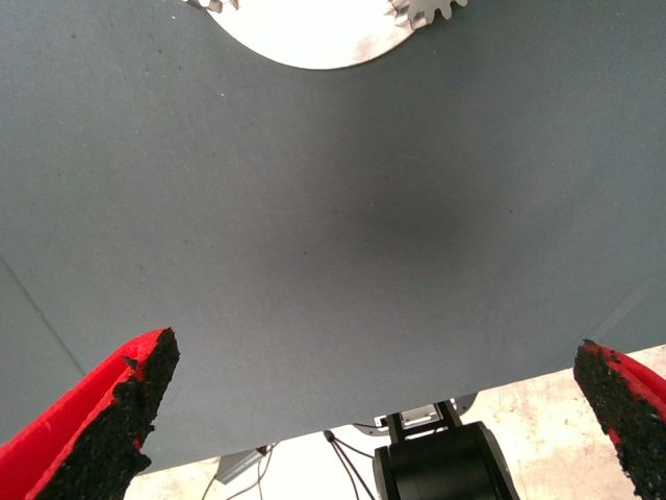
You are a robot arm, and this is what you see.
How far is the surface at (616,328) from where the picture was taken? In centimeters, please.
The camera is 30.1 centimeters from the surface at (616,328).
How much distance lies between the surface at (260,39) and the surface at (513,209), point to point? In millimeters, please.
My estimate is 176 millimeters.
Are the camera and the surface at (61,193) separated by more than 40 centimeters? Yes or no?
no
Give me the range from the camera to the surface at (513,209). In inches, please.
10.0 inches or so.
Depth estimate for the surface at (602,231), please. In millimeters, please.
Around 265 millimeters.
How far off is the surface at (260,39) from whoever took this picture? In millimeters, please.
203 millimeters, roughly.
